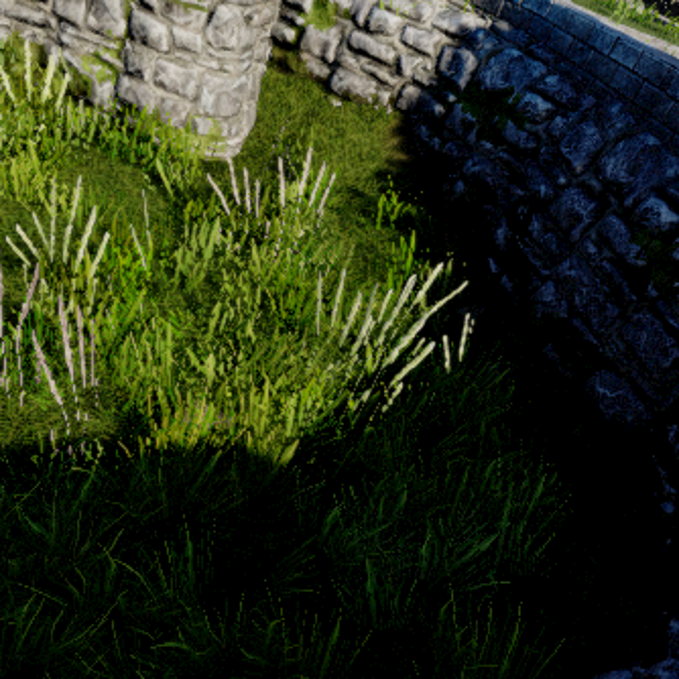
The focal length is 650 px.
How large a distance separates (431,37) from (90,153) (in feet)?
12.9

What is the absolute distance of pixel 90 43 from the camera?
24.6 feet

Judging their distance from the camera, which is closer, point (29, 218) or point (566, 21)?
point (29, 218)

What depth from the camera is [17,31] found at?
305 inches

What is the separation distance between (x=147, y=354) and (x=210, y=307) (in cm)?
86

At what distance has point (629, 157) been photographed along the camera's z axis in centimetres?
557

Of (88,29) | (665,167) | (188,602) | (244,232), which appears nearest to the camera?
(188,602)

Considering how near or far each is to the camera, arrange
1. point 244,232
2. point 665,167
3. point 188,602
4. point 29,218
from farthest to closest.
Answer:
point 244,232 → point 29,218 → point 665,167 → point 188,602

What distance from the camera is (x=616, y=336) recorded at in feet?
17.3

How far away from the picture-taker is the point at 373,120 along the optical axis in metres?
7.81

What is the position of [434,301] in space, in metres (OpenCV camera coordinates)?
(0.90, -0.35, 6.51)

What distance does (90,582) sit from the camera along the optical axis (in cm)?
306

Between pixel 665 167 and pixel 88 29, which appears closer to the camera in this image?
pixel 665 167

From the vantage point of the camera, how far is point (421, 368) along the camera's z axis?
5.80 m

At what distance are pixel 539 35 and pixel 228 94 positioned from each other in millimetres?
3379

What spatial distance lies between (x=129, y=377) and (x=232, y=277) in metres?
1.71

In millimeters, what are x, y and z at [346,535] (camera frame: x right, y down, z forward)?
(28, 1159, 3769)

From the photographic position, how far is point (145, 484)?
380cm

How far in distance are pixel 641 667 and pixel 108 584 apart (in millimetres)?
2742

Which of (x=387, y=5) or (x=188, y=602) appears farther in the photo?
(x=387, y=5)

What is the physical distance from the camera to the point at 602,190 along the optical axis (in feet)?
18.5

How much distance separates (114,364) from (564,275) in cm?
379

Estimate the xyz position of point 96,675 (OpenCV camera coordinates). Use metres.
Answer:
(-1.19, 1.64, 3.01)
